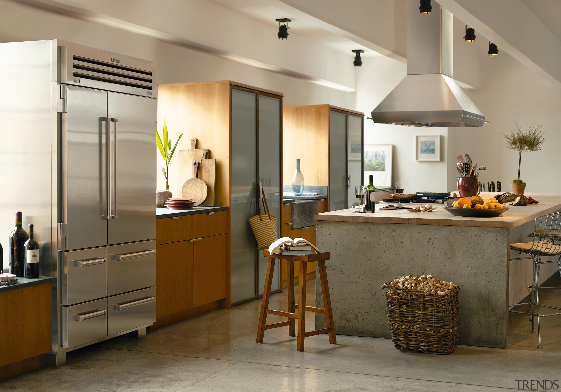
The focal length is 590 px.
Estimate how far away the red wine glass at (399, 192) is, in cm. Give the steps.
Endpoints: (399, 182), (399, 203)
Real size ≈ 19.9 cm
Size in the image = 203 − 182 = 21 px
Distance = focal length × real size ÷ size in the image = 590 × 19.9 ÷ 21 = 559.1 cm
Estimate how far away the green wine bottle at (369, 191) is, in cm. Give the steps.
Endpoints: (371, 175), (369, 212)
Real size ≈ 29.1 cm
Size in the image = √((371 − 369)² + (212 − 175)²) = 37 px
Distance = focal length × real size ÷ size in the image = 590 × 29.1 ÷ 37 = 464.0 cm
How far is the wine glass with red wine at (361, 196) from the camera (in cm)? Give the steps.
Endpoints: (362, 185), (360, 205)
Real size ≈ 15.2 cm
Size in the image = √((362 − 360)² + (205 − 185)²) = 20 px
Distance = focal length × real size ÷ size in the image = 590 × 15.2 ÷ 20 = 448.4 cm
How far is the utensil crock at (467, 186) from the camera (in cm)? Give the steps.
Endpoints: (457, 186), (478, 186)
Real size ≈ 20.3 cm
Size in the image = 478 − 457 = 21 px
Distance = focal length × real size ÷ size in the image = 590 × 20.3 ÷ 21 = 570.3 cm
